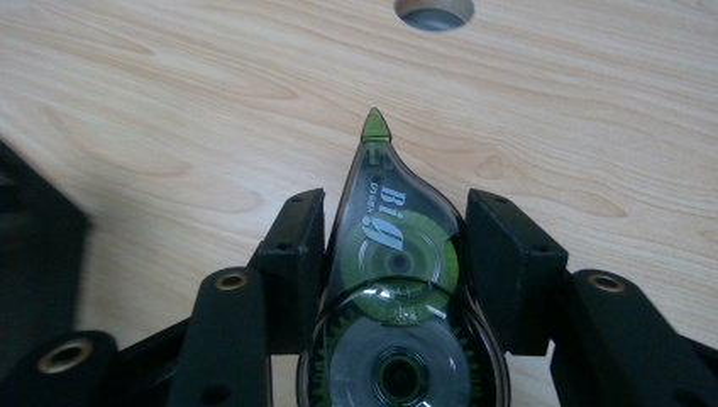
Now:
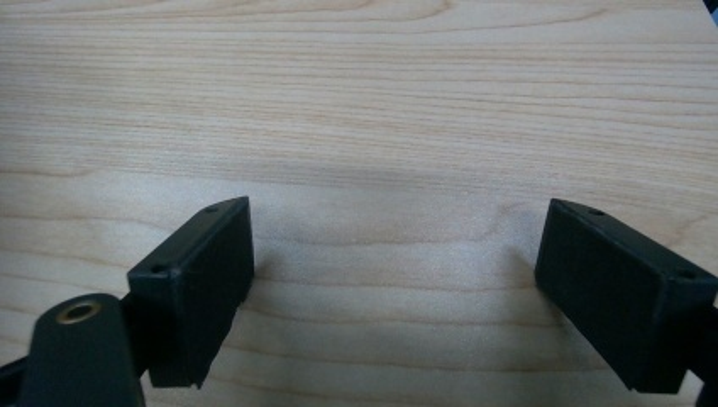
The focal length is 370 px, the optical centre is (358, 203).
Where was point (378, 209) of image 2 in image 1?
out of view
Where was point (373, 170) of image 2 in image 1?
out of view
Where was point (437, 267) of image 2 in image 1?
out of view
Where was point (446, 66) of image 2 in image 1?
out of view
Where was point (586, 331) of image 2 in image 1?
on the gripper
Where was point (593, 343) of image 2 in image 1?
on the gripper
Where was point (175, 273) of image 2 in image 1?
on the gripper
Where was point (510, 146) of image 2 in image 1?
out of view
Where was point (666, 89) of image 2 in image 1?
out of view
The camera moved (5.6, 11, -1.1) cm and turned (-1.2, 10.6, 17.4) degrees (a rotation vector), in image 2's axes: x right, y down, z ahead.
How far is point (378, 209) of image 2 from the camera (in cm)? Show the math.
Same point in image 1: out of view, so can't triangulate
Depth: about 11.1 cm
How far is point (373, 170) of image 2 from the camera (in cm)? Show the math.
Same point in image 1: out of view, so can't triangulate
Depth: about 11.8 cm
